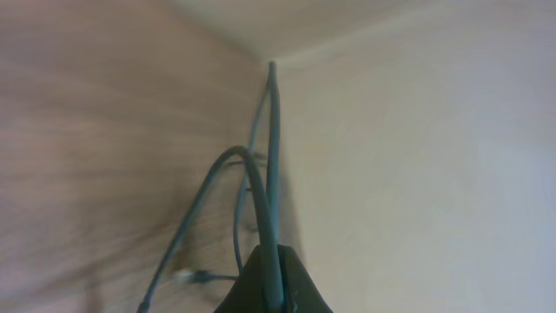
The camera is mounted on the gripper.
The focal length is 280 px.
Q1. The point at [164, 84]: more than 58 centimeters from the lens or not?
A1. no

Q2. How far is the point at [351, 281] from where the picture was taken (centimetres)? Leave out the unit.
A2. 46.0

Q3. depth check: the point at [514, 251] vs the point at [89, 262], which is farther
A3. point at [514, 251]

